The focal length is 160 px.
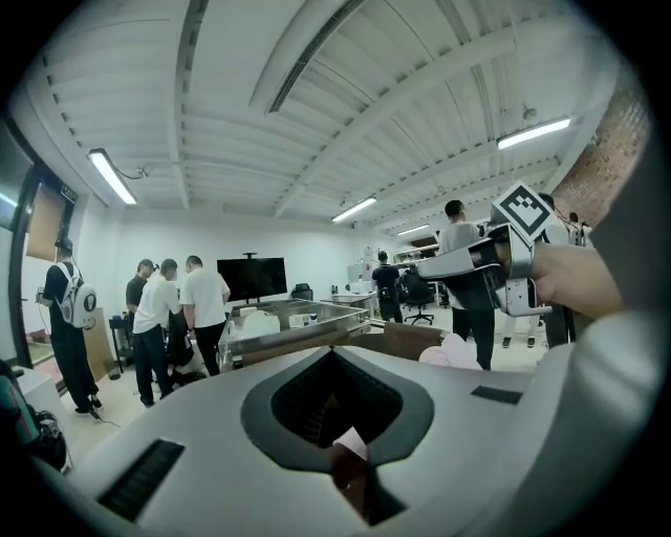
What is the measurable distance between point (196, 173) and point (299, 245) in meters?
2.546

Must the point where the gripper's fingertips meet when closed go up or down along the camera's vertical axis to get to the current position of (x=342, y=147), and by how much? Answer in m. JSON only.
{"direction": "up", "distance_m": 1.465}

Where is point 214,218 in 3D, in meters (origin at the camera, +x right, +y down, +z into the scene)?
(-2.310, -0.904, 2.654)

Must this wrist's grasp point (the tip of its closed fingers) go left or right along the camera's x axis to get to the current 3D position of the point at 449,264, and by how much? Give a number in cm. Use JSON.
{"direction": "right", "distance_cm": 14.1}

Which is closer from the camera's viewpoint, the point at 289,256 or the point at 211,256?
the point at 211,256

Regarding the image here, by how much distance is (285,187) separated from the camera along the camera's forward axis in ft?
8.788

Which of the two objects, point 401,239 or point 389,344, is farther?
point 401,239

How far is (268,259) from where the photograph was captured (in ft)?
9.430

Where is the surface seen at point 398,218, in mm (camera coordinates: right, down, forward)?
(2052, -1397, 4522)

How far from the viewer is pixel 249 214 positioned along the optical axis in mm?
3103

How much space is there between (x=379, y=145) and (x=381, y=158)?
0.322m

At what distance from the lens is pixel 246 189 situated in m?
2.512

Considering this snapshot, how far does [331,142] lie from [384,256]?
1975 millimetres

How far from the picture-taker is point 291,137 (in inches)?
63.32

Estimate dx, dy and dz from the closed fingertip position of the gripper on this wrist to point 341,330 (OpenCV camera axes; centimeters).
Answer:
(2.0, 13.7, 32.3)

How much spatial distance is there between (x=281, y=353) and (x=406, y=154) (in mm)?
2900

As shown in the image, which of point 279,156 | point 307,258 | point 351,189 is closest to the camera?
point 279,156

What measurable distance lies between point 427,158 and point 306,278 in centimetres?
347.5

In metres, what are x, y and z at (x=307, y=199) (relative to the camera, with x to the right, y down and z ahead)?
(-0.515, -1.400, 3.269)

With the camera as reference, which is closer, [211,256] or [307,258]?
[211,256]

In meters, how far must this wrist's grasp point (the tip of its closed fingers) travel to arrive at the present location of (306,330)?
0.321

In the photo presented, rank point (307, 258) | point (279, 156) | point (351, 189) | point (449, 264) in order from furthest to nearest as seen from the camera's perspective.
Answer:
1. point (307, 258)
2. point (351, 189)
3. point (279, 156)
4. point (449, 264)

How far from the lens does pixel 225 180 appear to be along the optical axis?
212.6 cm

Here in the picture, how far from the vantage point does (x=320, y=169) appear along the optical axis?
2.054 meters

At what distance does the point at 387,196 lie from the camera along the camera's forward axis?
313.5 centimetres

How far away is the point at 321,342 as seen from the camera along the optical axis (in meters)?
0.392

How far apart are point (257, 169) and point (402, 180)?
2.657 m
